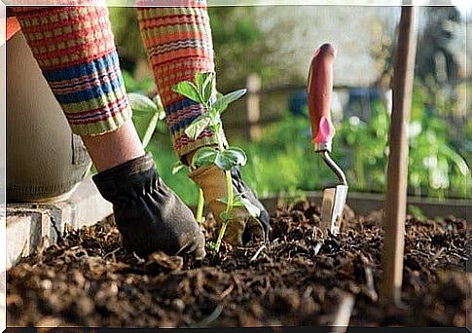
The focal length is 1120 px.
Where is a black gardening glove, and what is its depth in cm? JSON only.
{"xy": [149, 210], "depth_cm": 138.6}
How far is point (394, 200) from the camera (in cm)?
118.8
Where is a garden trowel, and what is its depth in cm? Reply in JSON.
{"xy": [325, 133], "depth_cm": 156.2}
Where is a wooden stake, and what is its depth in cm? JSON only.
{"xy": [398, 158], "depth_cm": 117.6}
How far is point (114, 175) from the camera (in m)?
1.374
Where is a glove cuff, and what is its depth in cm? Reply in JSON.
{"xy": [127, 177], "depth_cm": 137.4}
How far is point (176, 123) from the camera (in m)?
1.560
